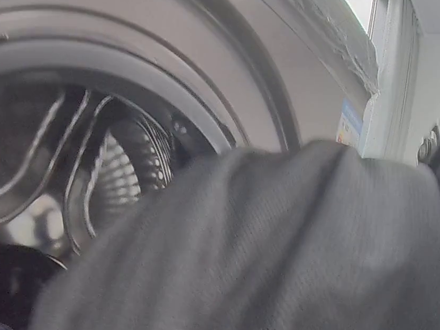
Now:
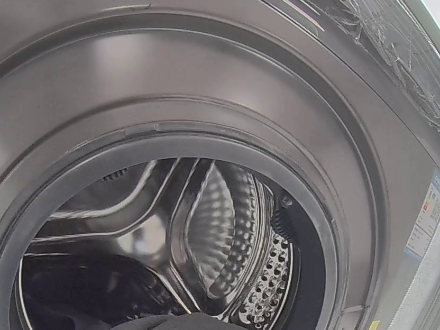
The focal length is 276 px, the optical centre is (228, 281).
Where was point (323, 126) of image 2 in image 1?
[214, 40]
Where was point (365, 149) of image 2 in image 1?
[265, 67]
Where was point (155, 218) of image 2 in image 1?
[49, 199]
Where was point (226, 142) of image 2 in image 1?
[95, 49]
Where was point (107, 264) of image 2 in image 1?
[5, 258]
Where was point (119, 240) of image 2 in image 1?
[11, 227]
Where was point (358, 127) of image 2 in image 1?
[255, 42]
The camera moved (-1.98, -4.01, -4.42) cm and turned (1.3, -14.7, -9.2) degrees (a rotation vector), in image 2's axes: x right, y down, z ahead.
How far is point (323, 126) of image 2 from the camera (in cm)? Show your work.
In image 1: (214, 40)
Lens distortion: too large to triangulate
Estimated depth ≈ 20.2 cm
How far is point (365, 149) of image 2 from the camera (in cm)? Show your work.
In image 1: (265, 67)
Lens distortion: too large to triangulate
Estimated depth ≈ 22.2 cm
